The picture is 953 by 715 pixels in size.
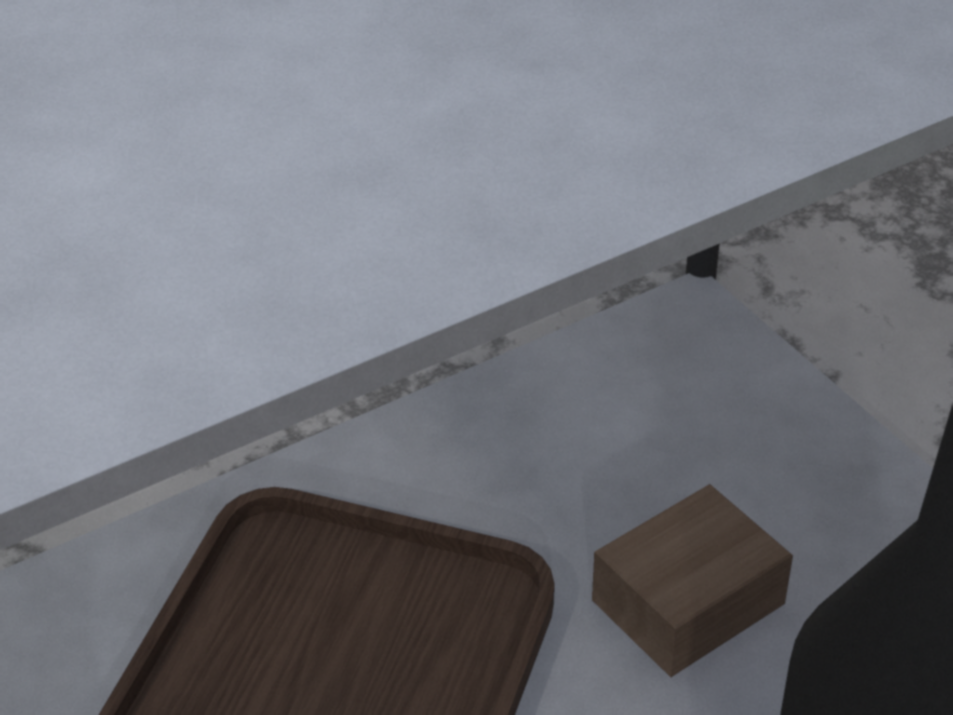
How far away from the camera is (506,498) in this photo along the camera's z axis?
705mm

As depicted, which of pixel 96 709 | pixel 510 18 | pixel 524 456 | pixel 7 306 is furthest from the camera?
pixel 524 456

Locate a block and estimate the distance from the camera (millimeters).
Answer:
(691,579), 632 millimeters

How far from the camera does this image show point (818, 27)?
0.393 metres

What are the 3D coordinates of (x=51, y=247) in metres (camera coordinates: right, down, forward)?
(-0.084, -0.022, 0.337)

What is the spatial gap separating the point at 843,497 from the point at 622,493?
91 millimetres

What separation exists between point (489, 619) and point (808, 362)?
0.206 meters

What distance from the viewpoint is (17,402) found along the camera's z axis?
11.96 inches

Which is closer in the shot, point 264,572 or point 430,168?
point 430,168

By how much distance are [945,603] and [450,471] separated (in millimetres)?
364

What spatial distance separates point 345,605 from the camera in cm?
66.0

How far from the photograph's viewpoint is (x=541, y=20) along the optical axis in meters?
0.398

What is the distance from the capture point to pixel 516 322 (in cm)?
32.7

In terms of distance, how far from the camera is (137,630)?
65.7cm

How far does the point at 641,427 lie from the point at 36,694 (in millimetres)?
273

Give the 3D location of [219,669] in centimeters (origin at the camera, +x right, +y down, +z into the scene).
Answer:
(-9.6, 11.7, 63.8)

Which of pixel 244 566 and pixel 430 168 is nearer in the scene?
pixel 430 168

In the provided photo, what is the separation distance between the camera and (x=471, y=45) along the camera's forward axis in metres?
0.390
